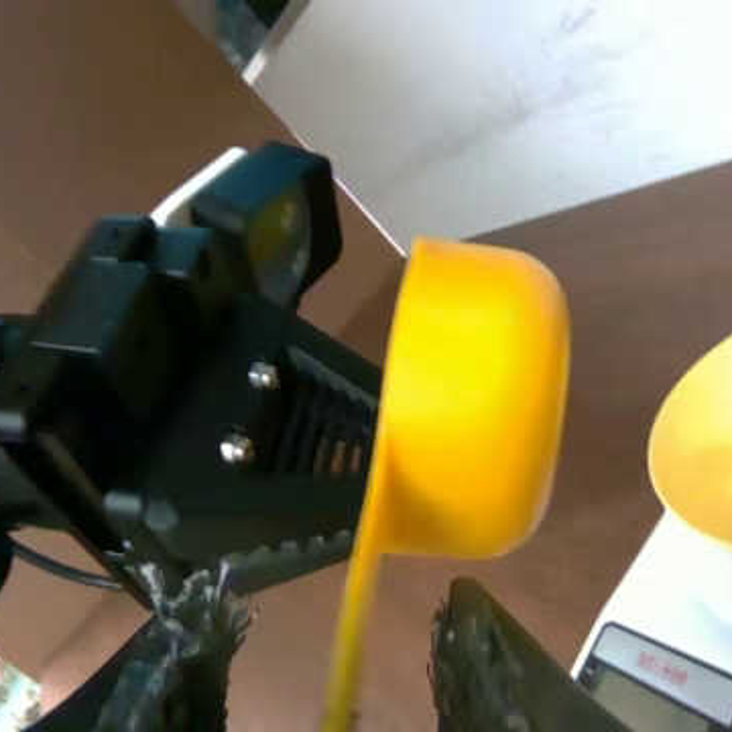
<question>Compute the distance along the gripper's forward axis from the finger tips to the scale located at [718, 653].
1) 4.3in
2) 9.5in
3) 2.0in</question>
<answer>1</answer>
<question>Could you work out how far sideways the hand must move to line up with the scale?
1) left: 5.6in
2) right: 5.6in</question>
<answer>2</answer>
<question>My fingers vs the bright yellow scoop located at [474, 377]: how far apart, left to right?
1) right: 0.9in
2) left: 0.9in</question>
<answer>1</answer>
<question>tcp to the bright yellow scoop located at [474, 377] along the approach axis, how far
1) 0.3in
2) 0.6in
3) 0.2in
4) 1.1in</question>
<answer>4</answer>
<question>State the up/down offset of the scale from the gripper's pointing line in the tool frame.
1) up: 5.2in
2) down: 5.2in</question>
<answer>2</answer>
